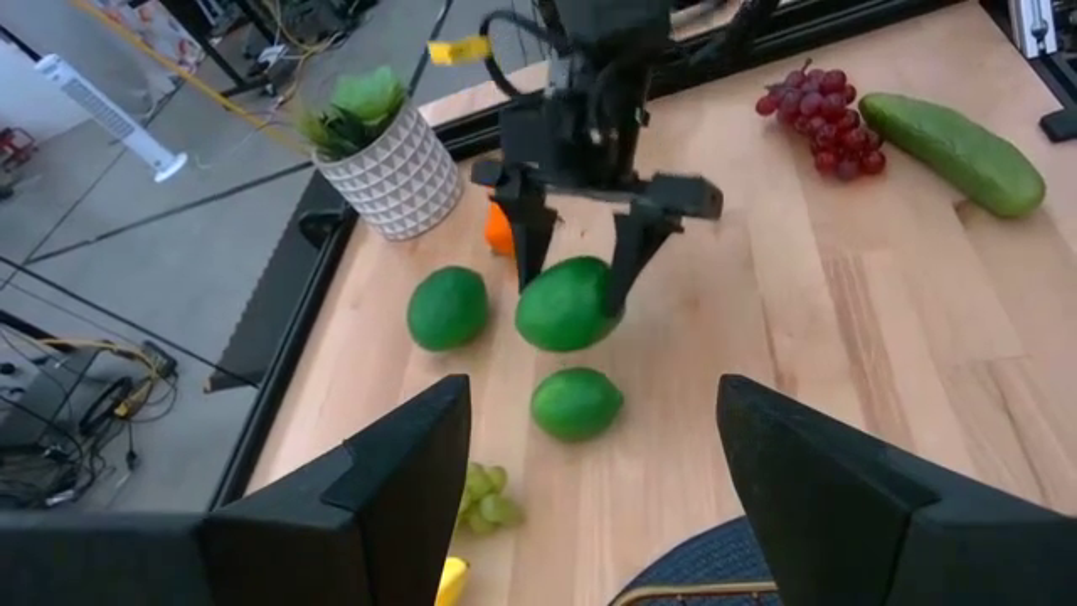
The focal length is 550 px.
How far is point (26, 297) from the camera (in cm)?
331.8
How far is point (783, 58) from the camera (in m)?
0.577
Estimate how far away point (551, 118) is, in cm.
32.2
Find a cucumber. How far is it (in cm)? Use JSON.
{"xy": [973, 159], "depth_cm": 37.8}
